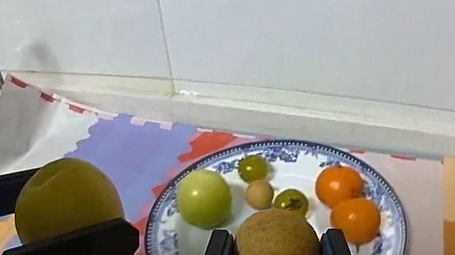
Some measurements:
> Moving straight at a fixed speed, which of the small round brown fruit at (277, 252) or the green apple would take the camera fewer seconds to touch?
the small round brown fruit
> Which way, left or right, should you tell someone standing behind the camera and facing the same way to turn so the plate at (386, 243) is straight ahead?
right
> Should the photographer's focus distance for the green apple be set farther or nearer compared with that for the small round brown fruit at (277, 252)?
farther
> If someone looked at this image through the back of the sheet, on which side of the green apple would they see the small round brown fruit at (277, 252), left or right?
left
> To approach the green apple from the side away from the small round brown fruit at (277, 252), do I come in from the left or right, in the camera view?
left
